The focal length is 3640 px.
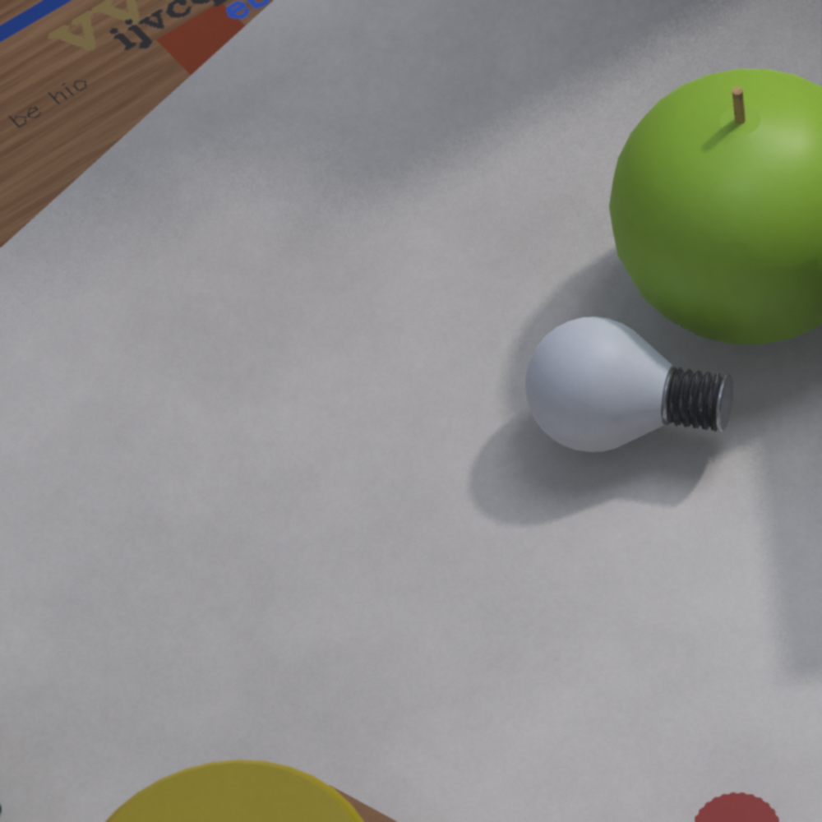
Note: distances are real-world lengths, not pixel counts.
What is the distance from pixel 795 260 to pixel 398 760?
0.480 feet

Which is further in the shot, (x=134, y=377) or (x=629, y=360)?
(x=134, y=377)

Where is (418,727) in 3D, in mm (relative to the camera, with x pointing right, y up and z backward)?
(2, -72, -822)

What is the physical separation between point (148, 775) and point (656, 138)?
0.188 metres

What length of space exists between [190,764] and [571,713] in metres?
0.087

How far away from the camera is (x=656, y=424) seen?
848 mm

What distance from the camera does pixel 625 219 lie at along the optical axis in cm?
85.0

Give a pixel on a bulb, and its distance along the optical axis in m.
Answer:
(616, 387), 0.840 m

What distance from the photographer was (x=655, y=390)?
84.3 centimetres

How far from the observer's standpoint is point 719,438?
860mm

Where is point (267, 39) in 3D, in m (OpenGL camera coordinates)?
(-0.038, 0.098, -0.962)

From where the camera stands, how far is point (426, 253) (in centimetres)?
90.8

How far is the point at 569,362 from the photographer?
2.761 feet

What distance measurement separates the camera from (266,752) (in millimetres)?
824

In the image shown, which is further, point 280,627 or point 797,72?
point 797,72

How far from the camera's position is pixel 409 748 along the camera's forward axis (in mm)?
819

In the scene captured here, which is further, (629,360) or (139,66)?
(139,66)

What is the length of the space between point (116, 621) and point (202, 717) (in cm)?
3.6
